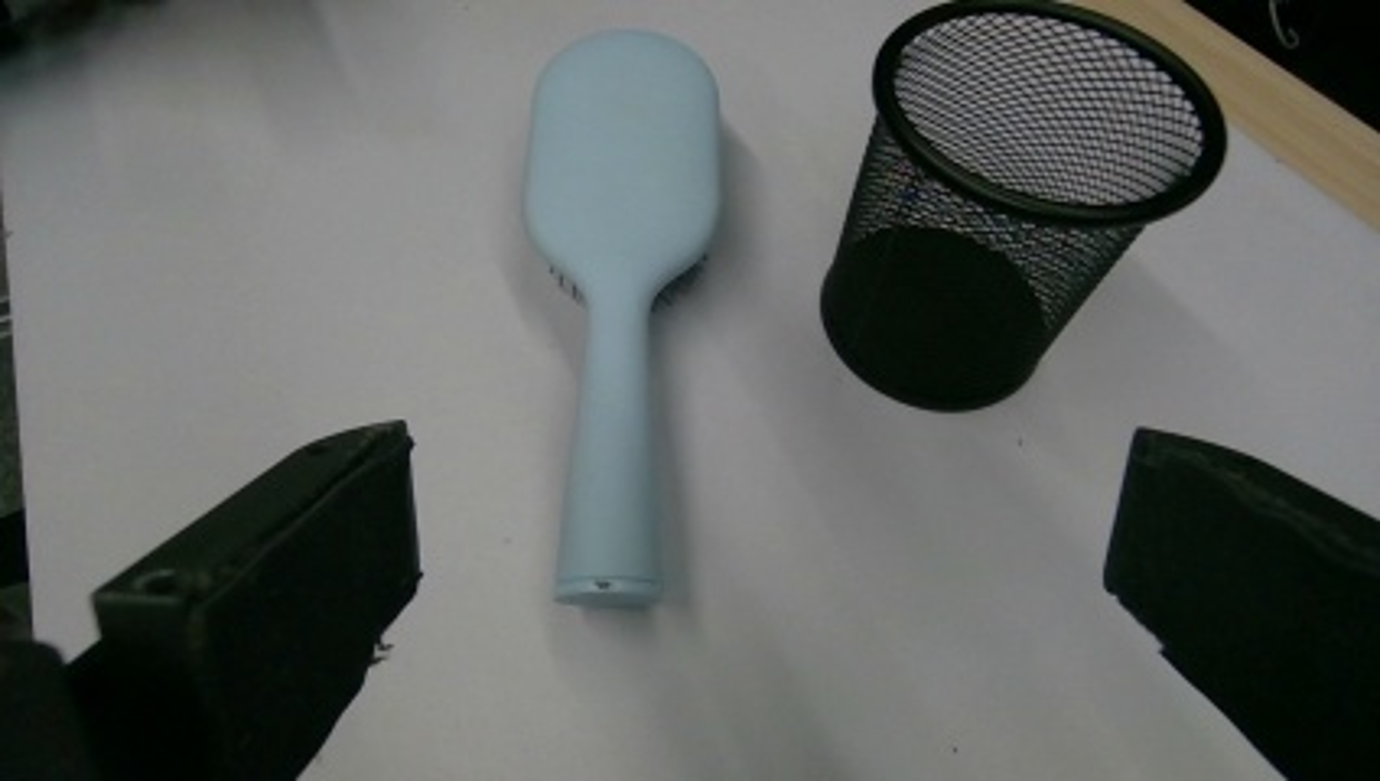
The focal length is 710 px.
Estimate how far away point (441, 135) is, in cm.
31.4
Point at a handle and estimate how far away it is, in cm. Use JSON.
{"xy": [607, 567], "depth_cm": 18.8}
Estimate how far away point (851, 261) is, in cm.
23.1
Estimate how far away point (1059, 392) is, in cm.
25.3
